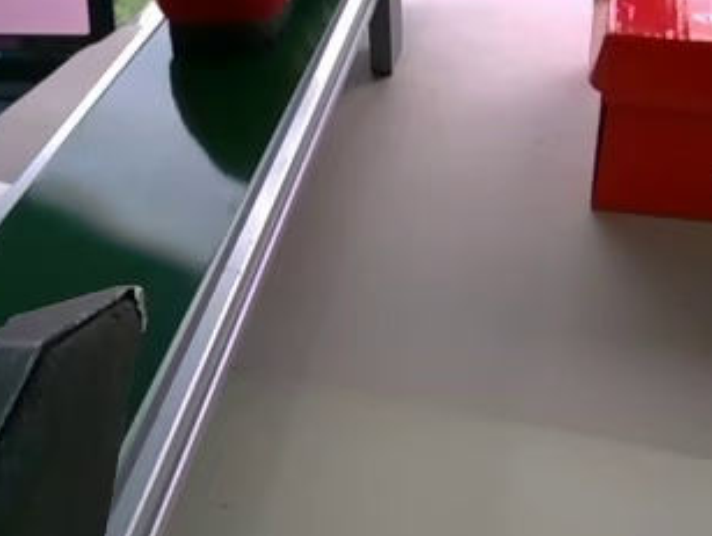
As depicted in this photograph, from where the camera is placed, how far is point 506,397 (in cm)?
31.7

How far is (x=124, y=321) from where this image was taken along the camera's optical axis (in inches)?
3.93

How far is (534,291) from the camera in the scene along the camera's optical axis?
36.1 cm

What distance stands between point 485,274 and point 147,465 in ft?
0.623

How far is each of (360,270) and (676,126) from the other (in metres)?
0.140

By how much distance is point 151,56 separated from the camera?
15.26 inches

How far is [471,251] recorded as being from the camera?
384mm

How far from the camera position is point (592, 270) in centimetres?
36.8

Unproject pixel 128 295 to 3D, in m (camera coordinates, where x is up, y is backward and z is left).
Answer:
(-0.003, -0.103, 0.025)

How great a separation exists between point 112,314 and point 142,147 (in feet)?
0.797

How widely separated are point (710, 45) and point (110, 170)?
0.221m

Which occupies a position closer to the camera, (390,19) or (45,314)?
(45,314)

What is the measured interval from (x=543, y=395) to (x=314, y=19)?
0.630 feet

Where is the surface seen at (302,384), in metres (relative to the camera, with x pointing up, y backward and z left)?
(-0.041, -0.328, 0.019)

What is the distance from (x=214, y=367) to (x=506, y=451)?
106 mm

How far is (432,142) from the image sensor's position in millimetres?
454

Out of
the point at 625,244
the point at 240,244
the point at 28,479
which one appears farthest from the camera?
the point at 625,244

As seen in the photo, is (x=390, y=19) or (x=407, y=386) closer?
(x=407, y=386)

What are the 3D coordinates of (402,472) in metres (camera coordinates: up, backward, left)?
(-0.066, -0.294, -0.015)

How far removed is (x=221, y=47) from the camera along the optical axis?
381mm

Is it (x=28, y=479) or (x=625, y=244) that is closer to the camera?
(x=28, y=479)

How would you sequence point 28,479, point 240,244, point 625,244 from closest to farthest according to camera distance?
point 28,479 < point 240,244 < point 625,244

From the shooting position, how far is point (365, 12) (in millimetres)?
418
